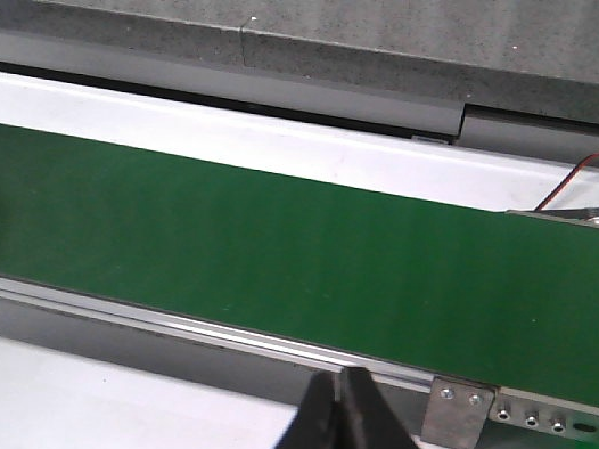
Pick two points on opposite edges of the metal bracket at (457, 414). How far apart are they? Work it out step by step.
True size ≈ 3.3 cm
Edges: (427, 407), (485, 421)
Size in pixels = √((485 - 427)² + (421 - 407)²) = 60 px
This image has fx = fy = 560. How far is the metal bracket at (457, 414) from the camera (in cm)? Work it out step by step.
Distance = focal length × true size / size in pixels = 560 × 3.3 / 60 = 30.8 cm
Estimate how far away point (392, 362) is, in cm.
31.5
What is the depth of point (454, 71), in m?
0.52
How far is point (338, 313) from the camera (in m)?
0.34
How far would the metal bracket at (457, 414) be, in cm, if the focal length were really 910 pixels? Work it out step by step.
Distance = focal length × true size / size in pixels = 910 × 3.3 / 60 = 50.0 cm
